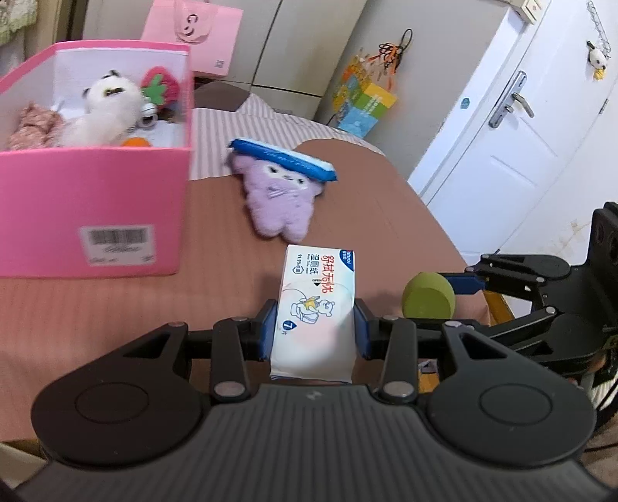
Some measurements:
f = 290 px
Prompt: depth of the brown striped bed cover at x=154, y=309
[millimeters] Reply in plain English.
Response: The range from the camera to the brown striped bed cover at x=154, y=309 is 175 millimeters.

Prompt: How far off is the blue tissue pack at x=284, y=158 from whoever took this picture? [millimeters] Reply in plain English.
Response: Seen from the camera, the blue tissue pack at x=284, y=158 lies at a depth of 298 millimeters.

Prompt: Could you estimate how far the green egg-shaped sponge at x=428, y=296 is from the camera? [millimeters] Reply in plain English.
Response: The camera is separated from the green egg-shaped sponge at x=428, y=296 by 180 millimeters.

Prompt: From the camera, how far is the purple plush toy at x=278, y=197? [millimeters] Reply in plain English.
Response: Relative to the camera, the purple plush toy at x=278, y=197 sits at a depth of 255 millimeters.

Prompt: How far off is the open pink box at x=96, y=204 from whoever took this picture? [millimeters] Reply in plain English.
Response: Seen from the camera, the open pink box at x=96, y=204 lies at a depth of 125 millimeters.

